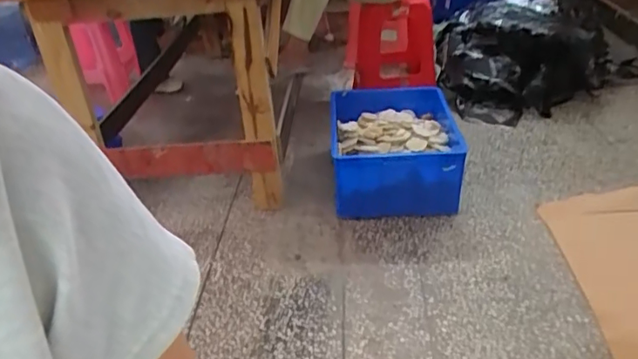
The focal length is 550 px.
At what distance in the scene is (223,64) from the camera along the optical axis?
9.105 ft

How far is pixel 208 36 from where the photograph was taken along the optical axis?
2747 mm

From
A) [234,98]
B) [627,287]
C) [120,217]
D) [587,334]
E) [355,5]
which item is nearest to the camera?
[120,217]

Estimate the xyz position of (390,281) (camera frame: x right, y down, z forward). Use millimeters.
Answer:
(189, 269, 1435)

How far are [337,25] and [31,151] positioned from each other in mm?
2665

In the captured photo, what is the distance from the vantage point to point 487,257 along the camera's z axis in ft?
4.945

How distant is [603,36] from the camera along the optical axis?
2396 millimetres

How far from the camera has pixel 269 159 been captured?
5.270ft

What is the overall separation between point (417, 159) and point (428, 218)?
0.184 m

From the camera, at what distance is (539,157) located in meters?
1.992

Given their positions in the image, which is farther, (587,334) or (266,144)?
(266,144)

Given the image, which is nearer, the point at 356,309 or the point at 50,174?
the point at 50,174

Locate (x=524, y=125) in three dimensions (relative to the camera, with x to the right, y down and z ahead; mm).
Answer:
(818, -214, 2174)

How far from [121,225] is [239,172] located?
4.842 feet

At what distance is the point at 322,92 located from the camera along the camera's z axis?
2.547 m

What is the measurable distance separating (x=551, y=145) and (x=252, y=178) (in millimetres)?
1118

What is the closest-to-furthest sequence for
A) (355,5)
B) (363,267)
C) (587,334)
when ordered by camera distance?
(587,334) → (363,267) → (355,5)

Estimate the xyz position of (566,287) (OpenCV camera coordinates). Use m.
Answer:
(0.621, 0.271, 1.371)

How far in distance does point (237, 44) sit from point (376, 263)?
71.5 centimetres

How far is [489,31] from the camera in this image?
233.2 centimetres

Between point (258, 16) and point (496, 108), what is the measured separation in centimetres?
116.2

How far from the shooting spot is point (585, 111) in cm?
213.6

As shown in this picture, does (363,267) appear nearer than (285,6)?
Yes
